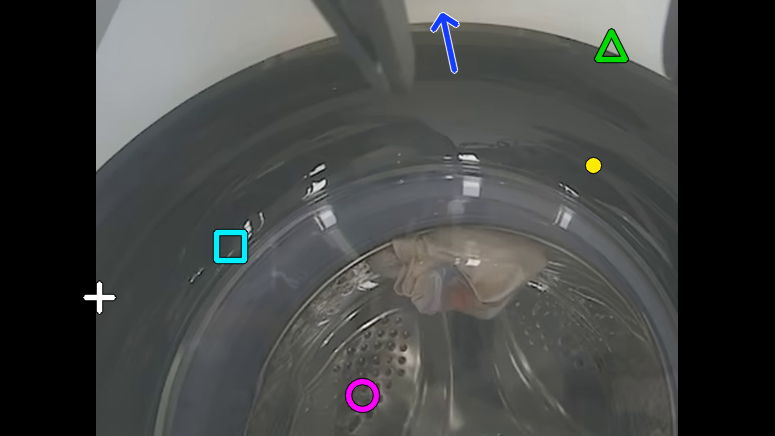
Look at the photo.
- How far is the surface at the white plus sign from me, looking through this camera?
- About 0.384 metres
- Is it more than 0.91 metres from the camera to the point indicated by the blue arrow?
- No
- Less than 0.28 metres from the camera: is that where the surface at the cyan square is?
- No
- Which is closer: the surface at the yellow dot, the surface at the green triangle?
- The surface at the yellow dot
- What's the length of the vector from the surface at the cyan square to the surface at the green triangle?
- About 0.292 metres
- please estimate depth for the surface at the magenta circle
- About 0.391 metres
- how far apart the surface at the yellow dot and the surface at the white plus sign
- About 0.289 metres
